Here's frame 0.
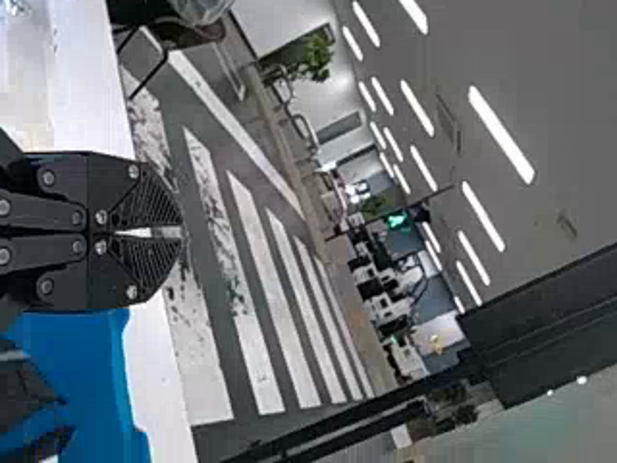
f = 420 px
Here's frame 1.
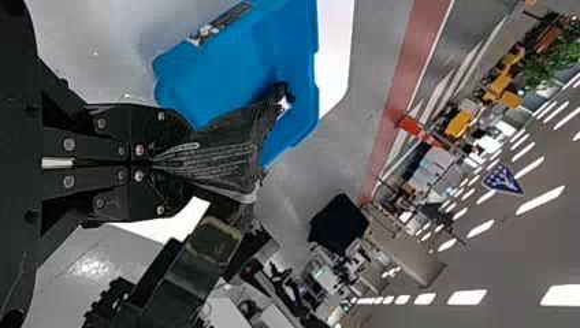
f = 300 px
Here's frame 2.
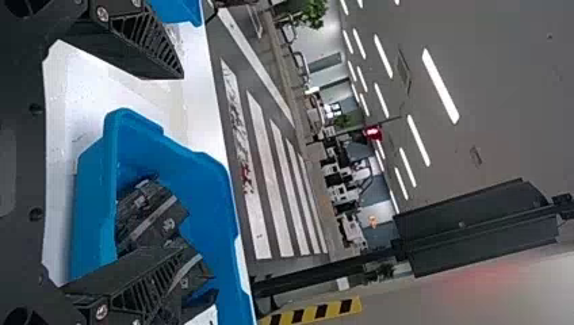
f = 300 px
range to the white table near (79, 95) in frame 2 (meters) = 0.35
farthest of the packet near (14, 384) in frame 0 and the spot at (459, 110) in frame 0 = spot at (459, 110) in frame 0
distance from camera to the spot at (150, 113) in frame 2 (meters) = 0.47
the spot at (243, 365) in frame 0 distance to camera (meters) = 2.49
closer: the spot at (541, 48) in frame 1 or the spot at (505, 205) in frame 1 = spot at (505, 205) in frame 1
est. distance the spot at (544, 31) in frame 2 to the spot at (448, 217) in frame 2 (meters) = 1.82
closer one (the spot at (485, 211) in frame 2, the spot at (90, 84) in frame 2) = spot at (90, 84) in frame 2
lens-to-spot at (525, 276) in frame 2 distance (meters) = 1.91
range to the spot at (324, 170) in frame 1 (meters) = 3.90
